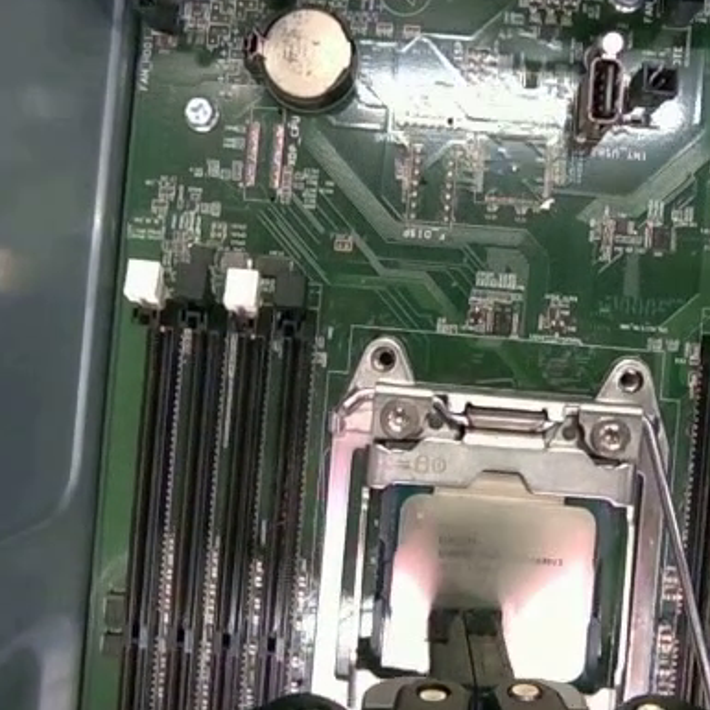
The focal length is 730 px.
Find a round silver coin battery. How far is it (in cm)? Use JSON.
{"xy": [299, 50], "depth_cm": 16.2}
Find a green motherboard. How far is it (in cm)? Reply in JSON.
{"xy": [443, 233], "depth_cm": 16.7}
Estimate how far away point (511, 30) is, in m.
0.17
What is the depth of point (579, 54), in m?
0.17
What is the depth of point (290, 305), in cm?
14.9
